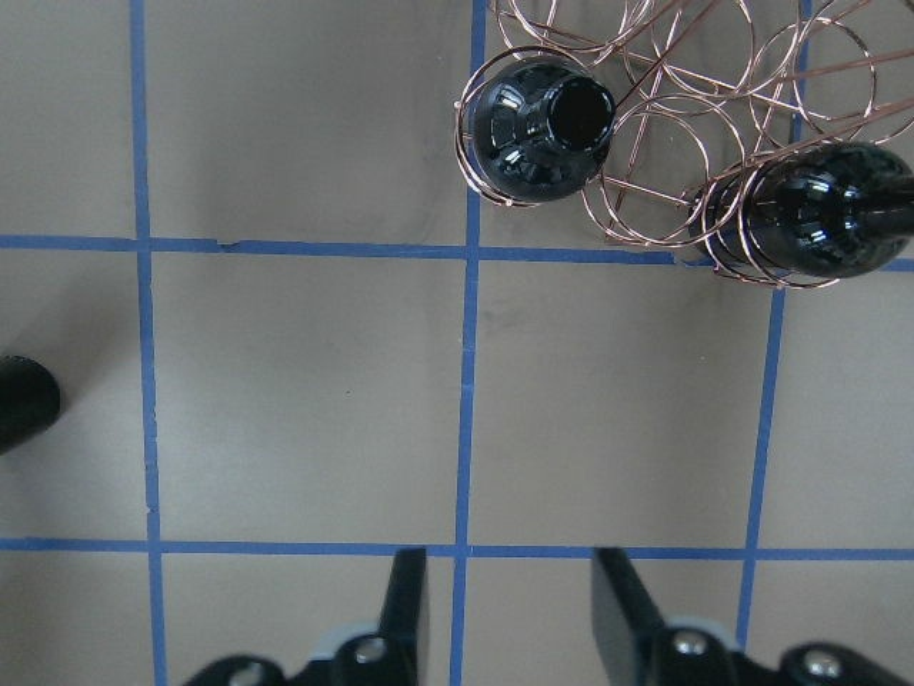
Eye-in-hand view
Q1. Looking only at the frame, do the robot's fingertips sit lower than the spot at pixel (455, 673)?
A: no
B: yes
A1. A

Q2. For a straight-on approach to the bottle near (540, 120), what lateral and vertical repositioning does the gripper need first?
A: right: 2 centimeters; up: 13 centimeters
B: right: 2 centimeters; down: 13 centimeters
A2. A

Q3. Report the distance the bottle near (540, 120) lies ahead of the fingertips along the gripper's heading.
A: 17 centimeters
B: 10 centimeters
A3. B

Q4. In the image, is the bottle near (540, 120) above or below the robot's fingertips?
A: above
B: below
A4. A

